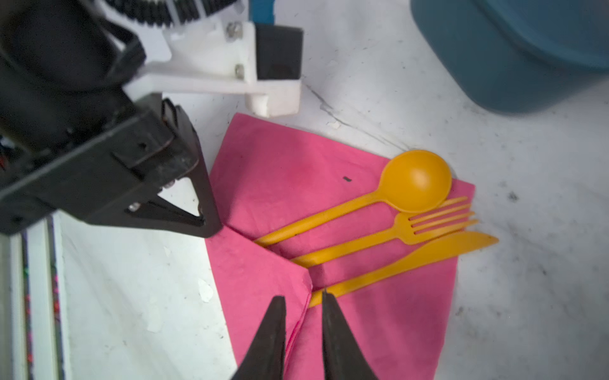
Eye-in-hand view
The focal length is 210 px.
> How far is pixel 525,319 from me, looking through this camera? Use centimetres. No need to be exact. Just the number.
14
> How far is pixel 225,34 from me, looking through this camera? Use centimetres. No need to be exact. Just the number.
11
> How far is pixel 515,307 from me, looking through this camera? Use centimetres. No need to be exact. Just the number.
14
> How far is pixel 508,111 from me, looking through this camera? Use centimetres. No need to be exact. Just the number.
15
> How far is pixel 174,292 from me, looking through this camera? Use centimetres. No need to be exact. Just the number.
17
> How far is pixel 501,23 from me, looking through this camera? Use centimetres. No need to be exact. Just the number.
11
